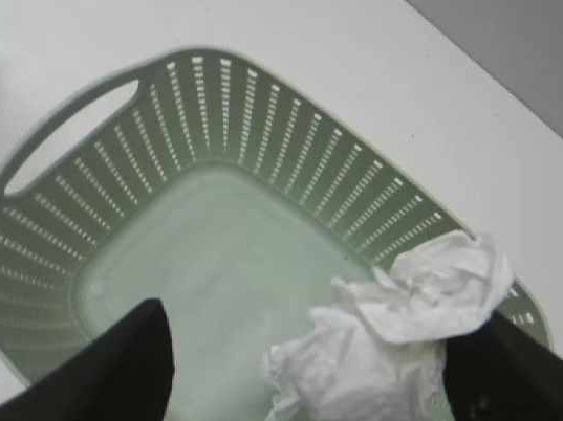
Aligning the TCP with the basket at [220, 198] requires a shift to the left.
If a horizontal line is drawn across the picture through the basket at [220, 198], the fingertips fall below it.
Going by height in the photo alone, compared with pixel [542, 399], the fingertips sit higher.
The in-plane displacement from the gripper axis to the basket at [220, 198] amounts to 1.9 inches to the left and 1.2 inches down.
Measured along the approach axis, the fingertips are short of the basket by 6.9 inches.
